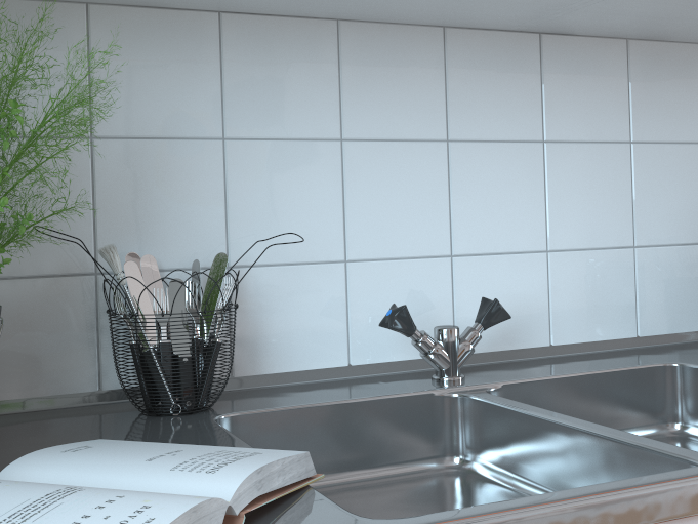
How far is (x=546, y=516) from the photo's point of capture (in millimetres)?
736

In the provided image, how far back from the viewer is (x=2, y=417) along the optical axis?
1168 mm

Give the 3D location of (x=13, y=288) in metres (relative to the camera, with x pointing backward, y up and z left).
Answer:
(-1.20, -0.04, 0.44)

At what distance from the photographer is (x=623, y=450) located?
97 cm

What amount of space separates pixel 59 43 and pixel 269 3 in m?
0.29

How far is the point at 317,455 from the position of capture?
1.19 meters

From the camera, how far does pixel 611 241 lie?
62.9 inches

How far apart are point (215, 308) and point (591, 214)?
0.71 metres

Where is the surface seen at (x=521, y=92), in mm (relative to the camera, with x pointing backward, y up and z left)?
(-1517, 284, -289)

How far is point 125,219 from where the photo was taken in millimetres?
1258

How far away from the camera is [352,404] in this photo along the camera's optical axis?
3.98 ft

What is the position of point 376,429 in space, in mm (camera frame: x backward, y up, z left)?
(-1229, -224, -37)

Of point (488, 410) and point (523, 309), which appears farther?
point (523, 309)

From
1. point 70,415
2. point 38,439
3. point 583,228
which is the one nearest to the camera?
point 38,439

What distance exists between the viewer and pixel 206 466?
0.74 meters

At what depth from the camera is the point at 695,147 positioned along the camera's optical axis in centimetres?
167

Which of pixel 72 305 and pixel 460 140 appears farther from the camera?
pixel 460 140

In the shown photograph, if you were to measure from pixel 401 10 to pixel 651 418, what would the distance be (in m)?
0.73

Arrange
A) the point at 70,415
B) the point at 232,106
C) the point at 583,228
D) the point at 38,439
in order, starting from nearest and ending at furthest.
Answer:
the point at 38,439 → the point at 70,415 → the point at 232,106 → the point at 583,228

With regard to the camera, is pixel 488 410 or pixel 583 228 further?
pixel 583 228

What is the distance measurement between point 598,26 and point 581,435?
0.76m

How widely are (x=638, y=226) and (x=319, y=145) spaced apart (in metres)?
0.62

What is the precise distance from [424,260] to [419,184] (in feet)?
0.40
